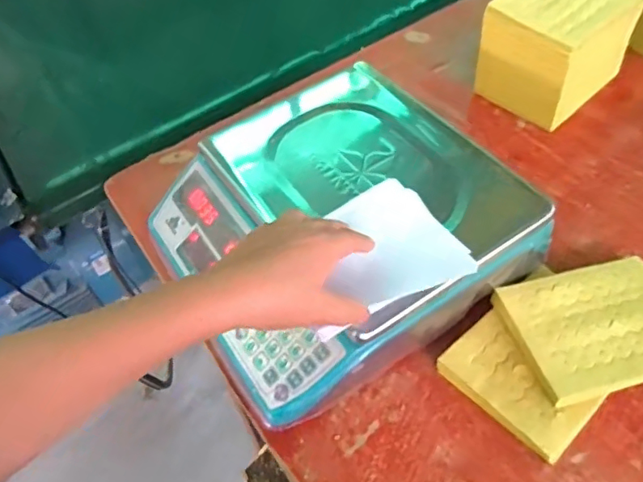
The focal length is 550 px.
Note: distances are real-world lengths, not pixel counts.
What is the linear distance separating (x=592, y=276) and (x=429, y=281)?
20.2 centimetres

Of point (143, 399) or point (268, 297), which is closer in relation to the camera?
point (268, 297)

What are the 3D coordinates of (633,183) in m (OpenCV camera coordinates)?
(0.364, -0.067, 0.657)

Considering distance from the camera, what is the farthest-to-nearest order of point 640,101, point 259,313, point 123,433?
point 123,433, point 640,101, point 259,313

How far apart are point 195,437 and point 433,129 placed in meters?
1.092

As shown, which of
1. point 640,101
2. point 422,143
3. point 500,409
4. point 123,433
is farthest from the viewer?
point 123,433

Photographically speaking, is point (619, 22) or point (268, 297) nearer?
point (268, 297)

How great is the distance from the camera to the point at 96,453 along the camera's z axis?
1299 millimetres

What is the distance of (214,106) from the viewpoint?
82.5 cm

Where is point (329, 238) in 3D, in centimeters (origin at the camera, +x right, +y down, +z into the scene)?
(0.6, -0.1, 40.7)

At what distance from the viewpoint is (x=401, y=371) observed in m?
0.532

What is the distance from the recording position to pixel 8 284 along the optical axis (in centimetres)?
70.5

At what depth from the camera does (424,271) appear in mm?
468

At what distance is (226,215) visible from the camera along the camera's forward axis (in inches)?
22.25

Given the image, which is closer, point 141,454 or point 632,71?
point 632,71

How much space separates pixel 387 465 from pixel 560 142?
1.506 feet

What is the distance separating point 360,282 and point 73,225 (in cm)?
94.6

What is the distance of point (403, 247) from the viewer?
0.479 metres

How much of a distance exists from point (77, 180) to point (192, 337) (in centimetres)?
47.2

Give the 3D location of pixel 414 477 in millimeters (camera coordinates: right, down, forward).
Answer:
(79, 202, 473)

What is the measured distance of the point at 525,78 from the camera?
0.698m

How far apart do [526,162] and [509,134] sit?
0.052 metres

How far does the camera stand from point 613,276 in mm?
556
